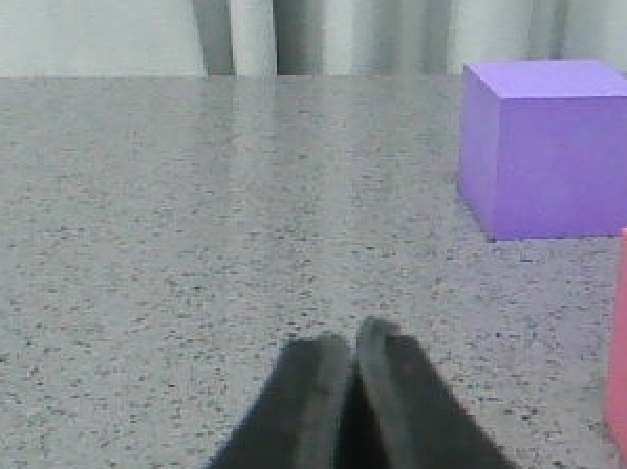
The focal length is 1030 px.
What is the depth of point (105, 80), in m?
0.64
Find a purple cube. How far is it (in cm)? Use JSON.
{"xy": [552, 128], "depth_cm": 39.9}
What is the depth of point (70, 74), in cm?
64.9
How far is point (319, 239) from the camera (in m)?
0.41
